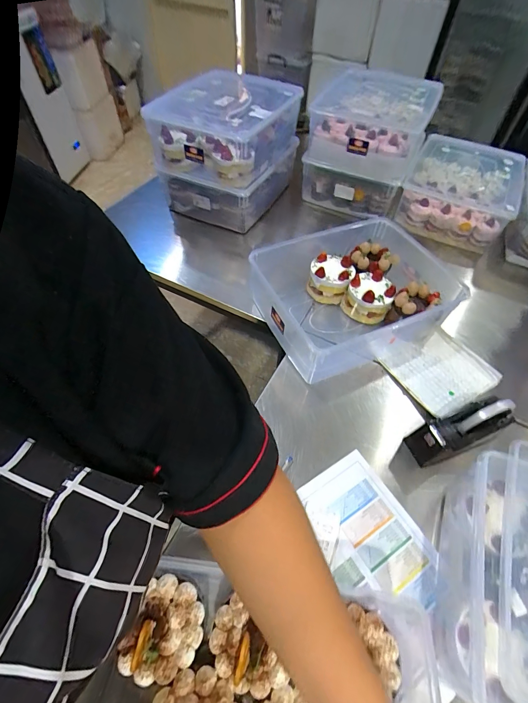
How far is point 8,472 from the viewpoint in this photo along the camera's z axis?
0.154 meters

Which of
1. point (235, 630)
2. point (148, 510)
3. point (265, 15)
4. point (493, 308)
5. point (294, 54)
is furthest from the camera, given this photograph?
point (265, 15)

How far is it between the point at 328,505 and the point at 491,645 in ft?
0.771

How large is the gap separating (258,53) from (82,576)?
2701 millimetres

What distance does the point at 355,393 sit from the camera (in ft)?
2.138

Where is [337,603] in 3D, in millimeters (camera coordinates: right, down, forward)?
(60, 204, 269)

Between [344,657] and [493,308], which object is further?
[493,308]

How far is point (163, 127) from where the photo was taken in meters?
0.789

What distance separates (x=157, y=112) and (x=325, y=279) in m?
0.564

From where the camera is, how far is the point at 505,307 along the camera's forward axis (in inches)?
33.37

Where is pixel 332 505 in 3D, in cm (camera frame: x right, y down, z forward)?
(10.9, 24.5, 52.7)

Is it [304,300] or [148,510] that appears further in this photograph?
[304,300]

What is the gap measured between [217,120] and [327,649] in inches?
38.13

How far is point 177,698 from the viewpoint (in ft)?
1.138

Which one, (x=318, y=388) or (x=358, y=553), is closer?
(x=358, y=553)

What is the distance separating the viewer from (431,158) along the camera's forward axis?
1034 millimetres

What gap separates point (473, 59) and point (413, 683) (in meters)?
2.485

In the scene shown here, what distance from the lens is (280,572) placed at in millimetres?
264

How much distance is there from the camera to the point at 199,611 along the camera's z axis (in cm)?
39.1

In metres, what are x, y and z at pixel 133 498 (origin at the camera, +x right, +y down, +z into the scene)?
(-0.080, 0.090, 0.204)

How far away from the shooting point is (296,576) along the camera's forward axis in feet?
0.871

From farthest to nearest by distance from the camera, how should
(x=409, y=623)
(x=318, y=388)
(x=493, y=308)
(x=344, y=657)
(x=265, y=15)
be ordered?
(x=265, y=15), (x=493, y=308), (x=318, y=388), (x=409, y=623), (x=344, y=657)

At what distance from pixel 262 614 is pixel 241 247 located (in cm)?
80.3
